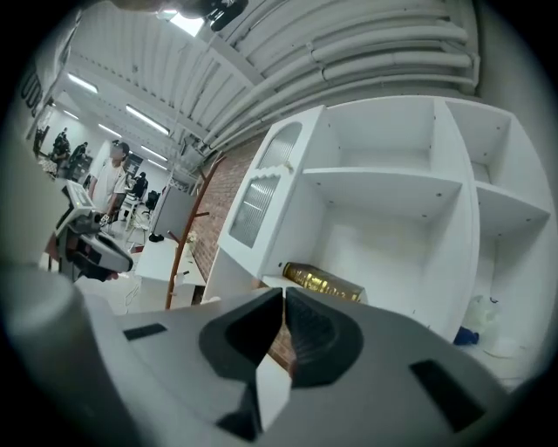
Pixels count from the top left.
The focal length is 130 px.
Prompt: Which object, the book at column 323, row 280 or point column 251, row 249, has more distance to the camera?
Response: point column 251, row 249

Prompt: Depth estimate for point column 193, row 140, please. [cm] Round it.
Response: 264

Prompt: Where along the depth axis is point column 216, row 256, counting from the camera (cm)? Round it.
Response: 52

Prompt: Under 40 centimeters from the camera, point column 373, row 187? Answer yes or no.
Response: Yes

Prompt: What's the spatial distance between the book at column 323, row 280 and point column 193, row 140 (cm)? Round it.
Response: 396

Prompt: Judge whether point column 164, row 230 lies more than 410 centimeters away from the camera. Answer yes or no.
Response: No

